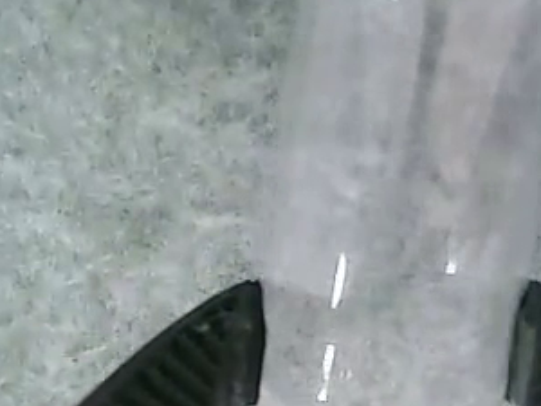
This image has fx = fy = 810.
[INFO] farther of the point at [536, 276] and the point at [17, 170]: the point at [17, 170]
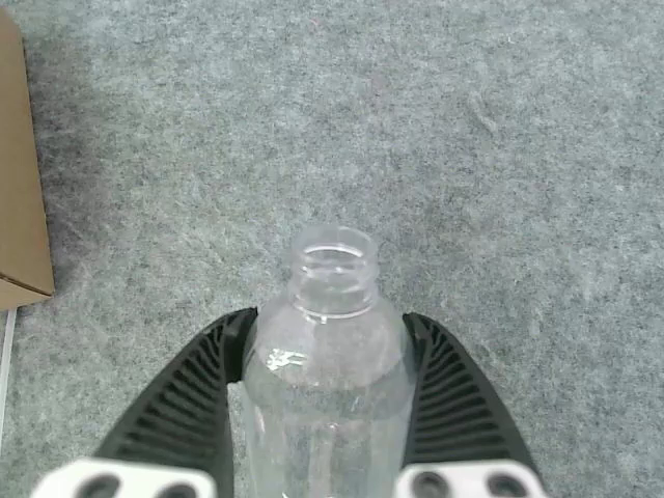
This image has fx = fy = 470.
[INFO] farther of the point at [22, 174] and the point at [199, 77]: the point at [199, 77]
